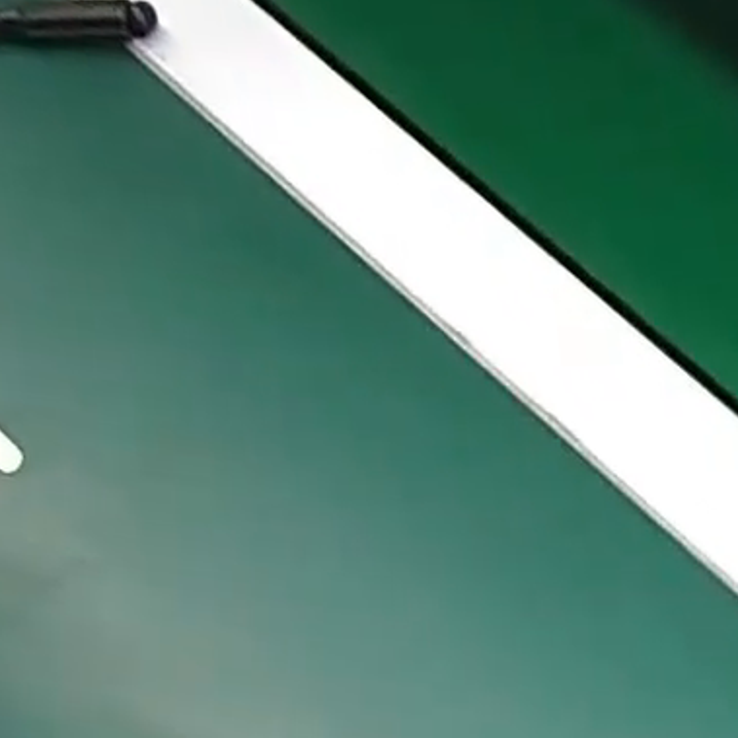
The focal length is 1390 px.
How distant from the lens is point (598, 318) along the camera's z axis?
436mm

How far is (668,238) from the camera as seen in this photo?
0.550 m

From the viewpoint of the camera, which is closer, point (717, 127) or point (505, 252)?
point (505, 252)

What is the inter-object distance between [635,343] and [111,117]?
0.622 feet

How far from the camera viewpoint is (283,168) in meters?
0.466

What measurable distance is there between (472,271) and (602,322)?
0.044 metres

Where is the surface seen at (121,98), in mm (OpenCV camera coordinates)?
(-83, -90, 472)

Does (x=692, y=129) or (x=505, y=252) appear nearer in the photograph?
(x=505, y=252)

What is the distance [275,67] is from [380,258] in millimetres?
78

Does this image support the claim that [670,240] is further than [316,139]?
Yes

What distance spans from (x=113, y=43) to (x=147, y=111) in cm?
2.6

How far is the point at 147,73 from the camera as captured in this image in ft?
1.551

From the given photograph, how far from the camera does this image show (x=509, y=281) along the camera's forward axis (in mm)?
443

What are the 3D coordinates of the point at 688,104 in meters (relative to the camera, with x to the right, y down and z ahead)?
(0.122, -0.100, 0.536)

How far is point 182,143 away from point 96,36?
47 mm

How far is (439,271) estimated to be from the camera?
447 mm

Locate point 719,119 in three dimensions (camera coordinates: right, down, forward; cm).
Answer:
(13.2, -9.3, 53.0)

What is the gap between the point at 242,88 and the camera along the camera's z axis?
0.476 metres

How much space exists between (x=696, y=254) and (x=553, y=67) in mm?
91

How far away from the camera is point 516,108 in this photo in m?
0.567

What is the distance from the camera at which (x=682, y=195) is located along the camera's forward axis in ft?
1.777
